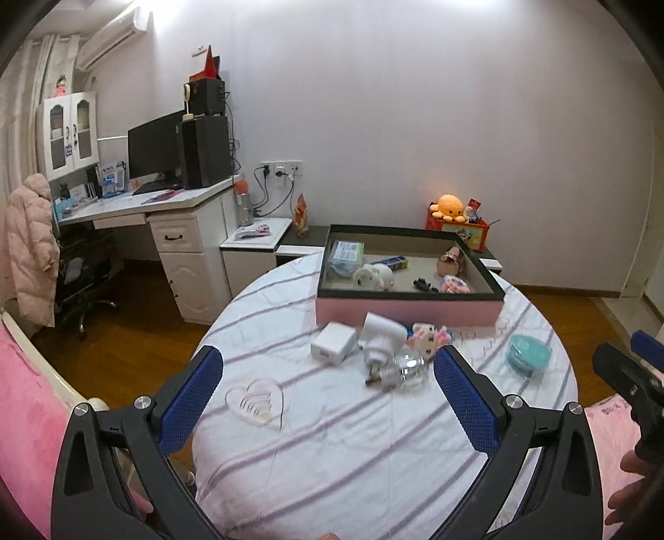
1. Suppose a detector swapped the horizontal pixel positions of the white charger and the plush, with x growing rightward. Would the x-value it gives the white charger be too small or too large?
Too large.
2. Suppose I flip the picture like a mirror. Where does the plush land relative to the white charger: right or left?
Left.
3. Would it be incorrect to say the plush sits farther from the lens than the white charger?
No.
